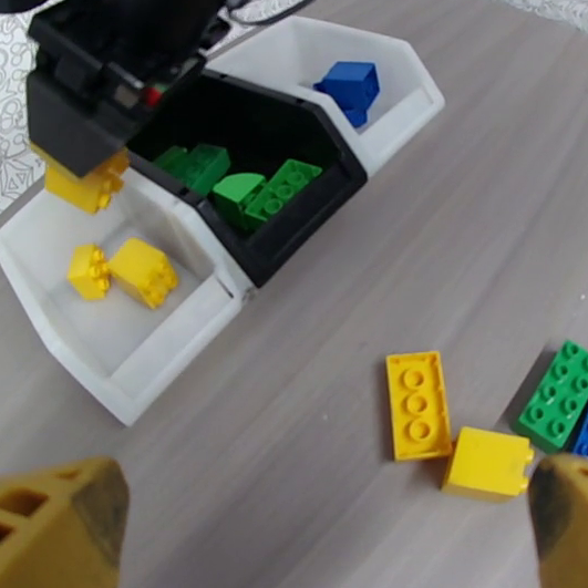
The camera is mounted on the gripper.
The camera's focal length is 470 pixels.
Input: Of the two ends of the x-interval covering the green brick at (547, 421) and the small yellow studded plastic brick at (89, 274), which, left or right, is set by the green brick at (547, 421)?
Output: right
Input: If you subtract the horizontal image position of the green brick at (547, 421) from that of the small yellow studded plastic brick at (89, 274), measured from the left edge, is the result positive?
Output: no
